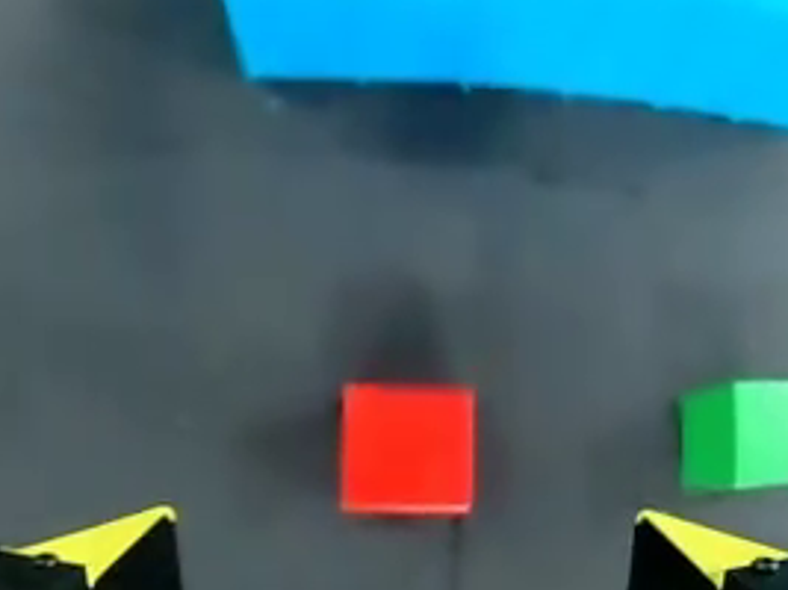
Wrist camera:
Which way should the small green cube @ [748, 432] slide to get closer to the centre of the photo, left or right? left
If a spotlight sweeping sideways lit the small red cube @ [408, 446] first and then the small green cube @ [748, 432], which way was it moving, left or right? right
